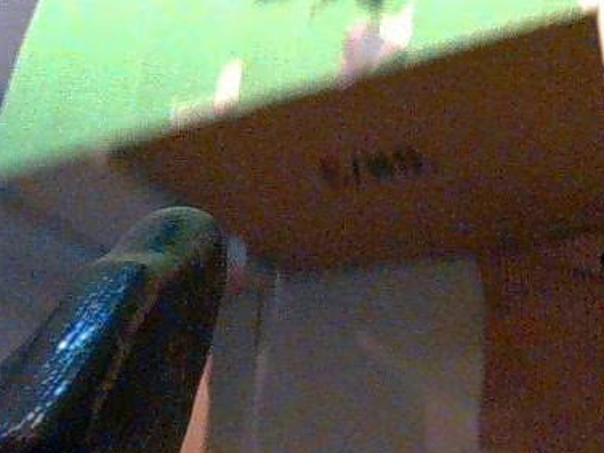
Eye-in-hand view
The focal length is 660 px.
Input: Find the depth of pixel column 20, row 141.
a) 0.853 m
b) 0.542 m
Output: b) 0.542 m
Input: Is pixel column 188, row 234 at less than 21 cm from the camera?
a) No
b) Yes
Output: b) Yes
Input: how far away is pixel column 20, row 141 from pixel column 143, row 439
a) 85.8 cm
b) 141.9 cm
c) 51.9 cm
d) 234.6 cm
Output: c) 51.9 cm
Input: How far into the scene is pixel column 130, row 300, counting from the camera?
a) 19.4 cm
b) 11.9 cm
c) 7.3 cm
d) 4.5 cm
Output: c) 7.3 cm
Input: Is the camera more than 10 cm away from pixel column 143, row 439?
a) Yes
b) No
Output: b) No
